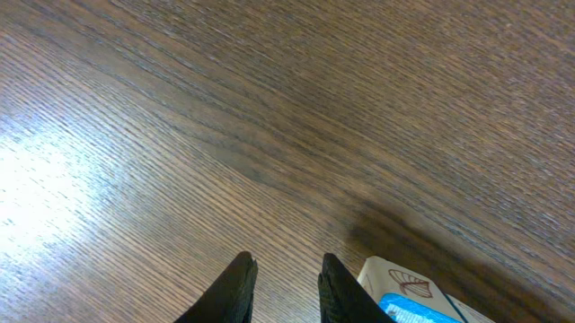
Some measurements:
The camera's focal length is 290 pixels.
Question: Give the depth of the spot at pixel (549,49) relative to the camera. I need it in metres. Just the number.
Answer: 0.11

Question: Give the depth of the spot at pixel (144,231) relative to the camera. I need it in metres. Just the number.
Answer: 0.13

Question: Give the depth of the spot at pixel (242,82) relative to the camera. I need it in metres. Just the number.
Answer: 0.12

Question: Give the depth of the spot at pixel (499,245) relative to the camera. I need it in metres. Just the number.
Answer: 0.12

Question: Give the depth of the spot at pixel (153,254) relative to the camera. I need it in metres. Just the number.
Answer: 0.13

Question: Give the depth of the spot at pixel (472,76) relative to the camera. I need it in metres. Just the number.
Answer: 0.11

